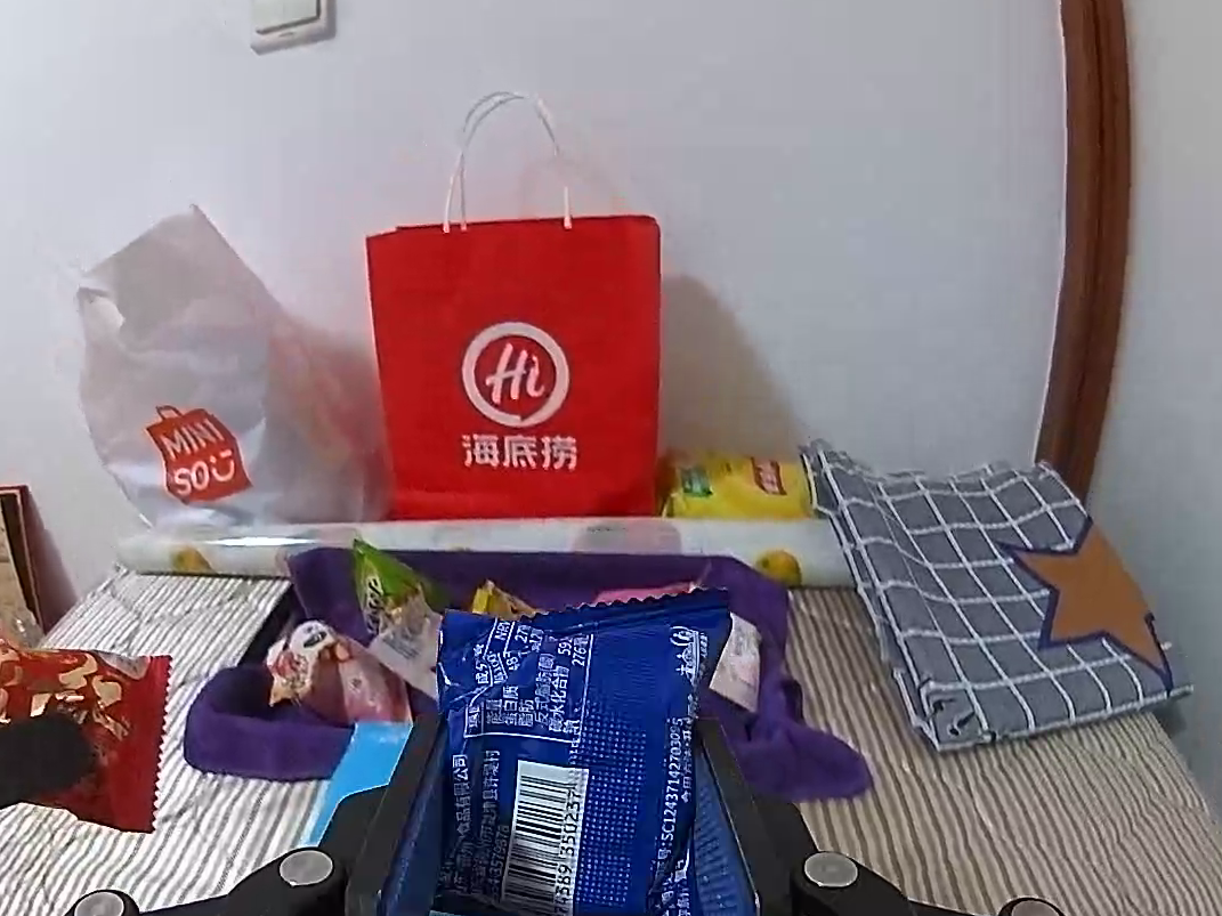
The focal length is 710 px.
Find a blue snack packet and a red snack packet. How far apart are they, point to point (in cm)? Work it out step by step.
Blue snack packet: pixel (569, 710), depth: about 10.7 cm
Red snack packet: pixel (107, 695), depth: about 15.2 cm
Gap across the image: about 12.1 cm
Depth gap = 15.2 - 10.7 = 4.5 cm
Total distance = sqrt(gap across the image^2 + depth gap^2) = sqrt(12.1^2 + 4.5^2) = 12.9 cm
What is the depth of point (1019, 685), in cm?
38.5
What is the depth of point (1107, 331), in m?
0.530
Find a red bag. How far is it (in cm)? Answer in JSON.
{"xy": [519, 334], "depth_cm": 51.3}
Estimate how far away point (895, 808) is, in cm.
34.1
